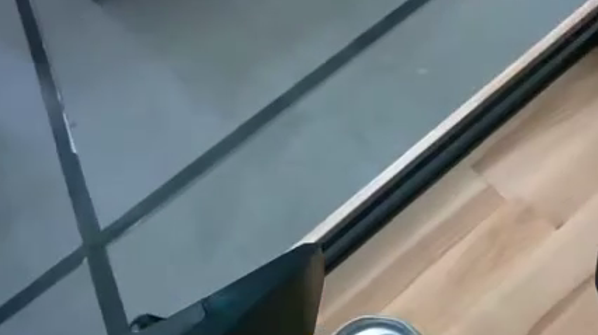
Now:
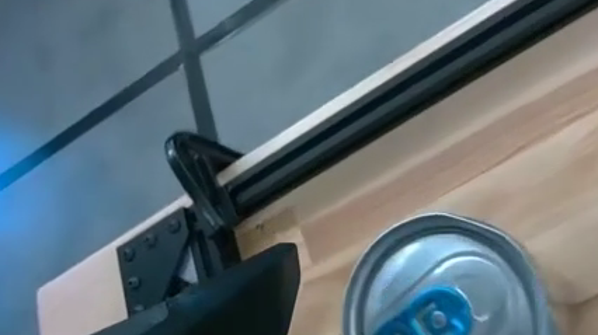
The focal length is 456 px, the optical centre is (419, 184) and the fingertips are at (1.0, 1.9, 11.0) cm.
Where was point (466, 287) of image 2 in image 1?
out of view
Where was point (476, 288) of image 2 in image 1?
out of view
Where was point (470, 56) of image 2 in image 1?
[372, 216]
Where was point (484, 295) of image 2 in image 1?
out of view
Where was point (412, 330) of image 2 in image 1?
out of view
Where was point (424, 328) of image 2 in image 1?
out of view
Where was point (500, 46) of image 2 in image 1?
[390, 207]
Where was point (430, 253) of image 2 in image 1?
out of view
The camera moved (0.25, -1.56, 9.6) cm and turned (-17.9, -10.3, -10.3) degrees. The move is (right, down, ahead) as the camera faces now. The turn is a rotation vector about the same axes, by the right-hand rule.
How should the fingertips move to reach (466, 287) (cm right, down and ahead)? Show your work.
Same point in image 1: out of view, so can't triangulate
Depth by eye ≈ 11.0 cm
Right of the camera = (x - centre x) * depth / focal length = (466 - 419) * 11.0 / 456 = 1.1 cm
Down from the camera = (y - centre y) * depth / focal length = (287 - 184) * 11.0 / 456 = 2.5 cm
Offset = (right, down, depth) - fingertips = (1.1, 2.5, 11.0) - (1.0, 1.9, 11.0) = (0.1, 0.6, 0.0) cm
Would the fingertips close on that exact spot? yes
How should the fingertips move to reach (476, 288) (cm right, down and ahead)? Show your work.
Same point in image 1: out of view, so can't triangulate
Depth by eye ≈ 10.9 cm
Right of the camera = (x - centre x) * depth / focal length = (476 - 419) * 10.9 / 456 = 1.4 cm
Down from the camera = (y - centre y) * depth / focal length = (288 - 184) * 10.9 / 456 = 2.5 cm
Offset = (right, down, depth) - fingertips = (1.4, 2.5, 10.9) - (1.0, 1.9, 11.0) = (0.4, 0.6, -0.1) cm
Would the fingertips close on that exact spot? yes
